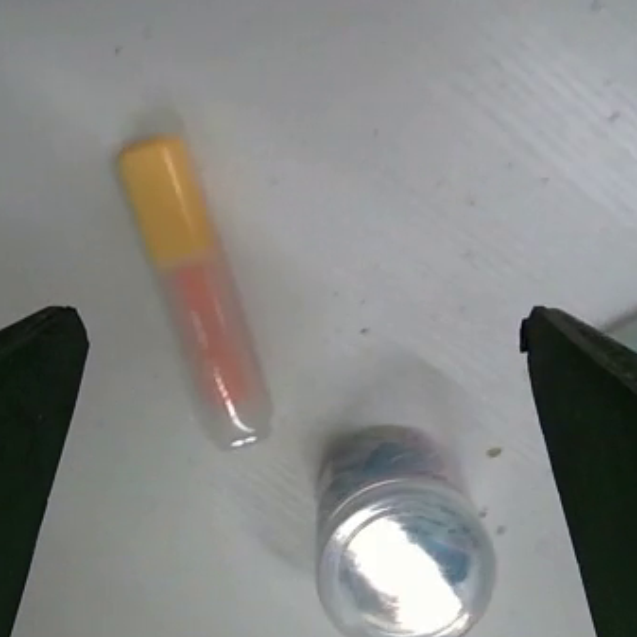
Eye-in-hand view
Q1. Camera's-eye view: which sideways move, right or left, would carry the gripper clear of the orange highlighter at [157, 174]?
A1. right

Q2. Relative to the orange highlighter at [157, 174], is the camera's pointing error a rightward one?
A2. yes

